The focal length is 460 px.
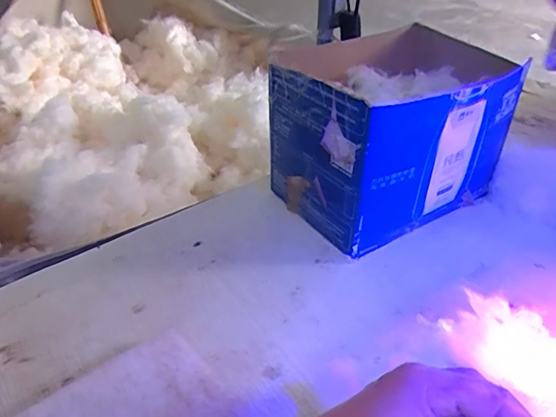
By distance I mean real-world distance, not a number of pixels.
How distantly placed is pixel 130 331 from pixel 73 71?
33.25 inches

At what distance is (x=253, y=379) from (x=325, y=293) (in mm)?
125

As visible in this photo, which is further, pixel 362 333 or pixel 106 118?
pixel 106 118

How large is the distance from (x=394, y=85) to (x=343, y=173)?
142 millimetres

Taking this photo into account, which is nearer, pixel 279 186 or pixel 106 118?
pixel 279 186

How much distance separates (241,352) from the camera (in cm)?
41.4

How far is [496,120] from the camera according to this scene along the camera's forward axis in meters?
0.51

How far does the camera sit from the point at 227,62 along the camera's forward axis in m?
1.37

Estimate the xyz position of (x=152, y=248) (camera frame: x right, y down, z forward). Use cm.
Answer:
(-14.5, 4.6, 53.6)

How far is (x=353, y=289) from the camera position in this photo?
47.8 cm

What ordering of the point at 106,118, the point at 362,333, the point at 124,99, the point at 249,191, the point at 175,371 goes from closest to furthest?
the point at 175,371, the point at 362,333, the point at 249,191, the point at 106,118, the point at 124,99

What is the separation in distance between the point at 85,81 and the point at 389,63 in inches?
31.15

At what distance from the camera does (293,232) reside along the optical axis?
55.5 centimetres

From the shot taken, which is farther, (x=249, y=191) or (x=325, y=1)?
(x=249, y=191)

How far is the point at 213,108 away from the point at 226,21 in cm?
41.9

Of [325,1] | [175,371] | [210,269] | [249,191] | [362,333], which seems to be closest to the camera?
[175,371]

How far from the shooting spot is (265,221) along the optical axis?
1.870 feet

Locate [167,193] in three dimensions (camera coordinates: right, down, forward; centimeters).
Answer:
(-22.8, -3.1, 96.1)

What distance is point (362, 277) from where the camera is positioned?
494mm

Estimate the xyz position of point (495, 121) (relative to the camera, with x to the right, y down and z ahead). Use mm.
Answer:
(236, -95, 504)

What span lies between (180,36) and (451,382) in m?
1.19

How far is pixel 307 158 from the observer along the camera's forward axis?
514mm

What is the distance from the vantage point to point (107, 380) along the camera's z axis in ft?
1.21
